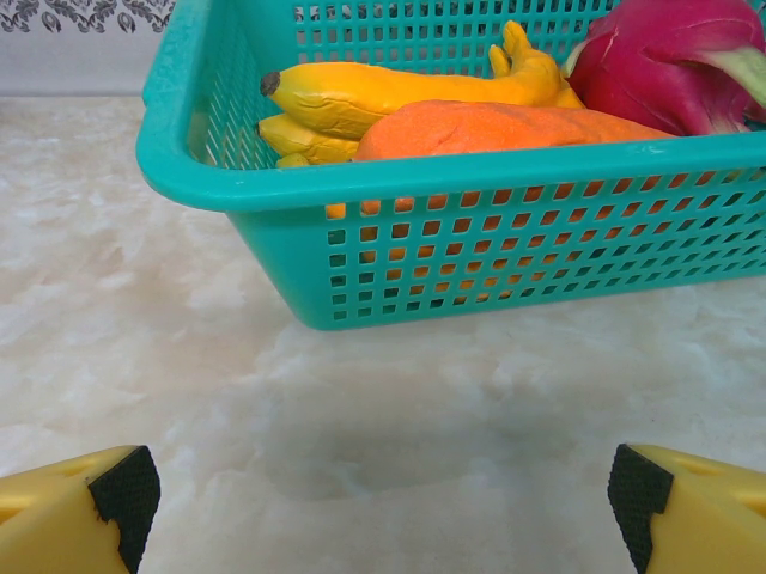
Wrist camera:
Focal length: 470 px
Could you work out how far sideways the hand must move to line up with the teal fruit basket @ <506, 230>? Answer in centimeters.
For the fingers to line up with the teal fruit basket @ <506, 230>, the hand should shift 4.3cm right.
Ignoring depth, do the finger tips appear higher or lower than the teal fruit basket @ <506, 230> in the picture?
In the picture, the finger tips appear lower than the teal fruit basket @ <506, 230>.
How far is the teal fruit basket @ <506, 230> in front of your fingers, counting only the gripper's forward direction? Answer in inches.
The gripper's remaining advance to be level with the teal fruit basket @ <506, 230> is 3.6in.
